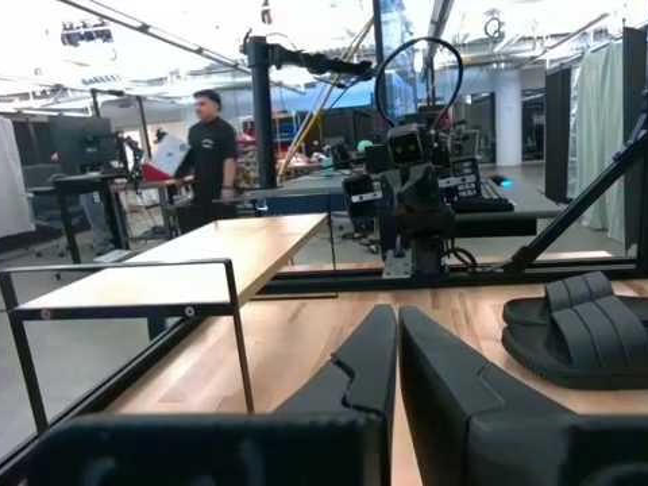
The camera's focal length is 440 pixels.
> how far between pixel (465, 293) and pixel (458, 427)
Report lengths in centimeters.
~51.5 cm.
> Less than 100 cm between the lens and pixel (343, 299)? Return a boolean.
True
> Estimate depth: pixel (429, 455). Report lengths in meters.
~0.072 m.
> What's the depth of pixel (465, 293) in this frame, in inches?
~21.5 in.
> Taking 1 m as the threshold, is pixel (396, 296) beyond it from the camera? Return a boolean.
False
